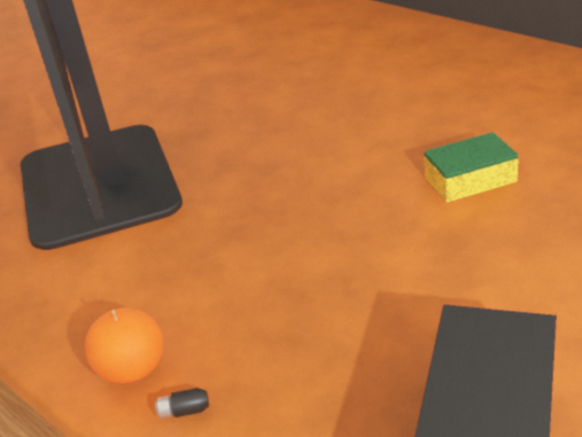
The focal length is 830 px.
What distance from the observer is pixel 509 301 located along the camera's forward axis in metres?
0.744

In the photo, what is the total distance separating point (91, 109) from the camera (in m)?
0.917

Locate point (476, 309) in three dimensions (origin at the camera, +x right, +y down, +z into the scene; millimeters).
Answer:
(141, 69, 620)

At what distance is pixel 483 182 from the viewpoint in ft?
2.885

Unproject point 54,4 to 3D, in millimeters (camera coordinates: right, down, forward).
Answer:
(-237, -216, 846)

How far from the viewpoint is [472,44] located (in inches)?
46.91

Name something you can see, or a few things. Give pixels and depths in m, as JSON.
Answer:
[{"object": "plug", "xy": [183, 403], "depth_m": 0.671}, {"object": "sponge", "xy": [471, 166], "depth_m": 0.865}, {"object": "monitor", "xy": [54, 166], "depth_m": 1.026}]

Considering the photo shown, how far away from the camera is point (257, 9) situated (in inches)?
54.99

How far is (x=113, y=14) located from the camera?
4.779 feet

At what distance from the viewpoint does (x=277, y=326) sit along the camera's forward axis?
2.484ft

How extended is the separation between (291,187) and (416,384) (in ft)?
1.091

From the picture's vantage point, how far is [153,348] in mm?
701

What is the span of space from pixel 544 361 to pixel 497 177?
0.348 metres
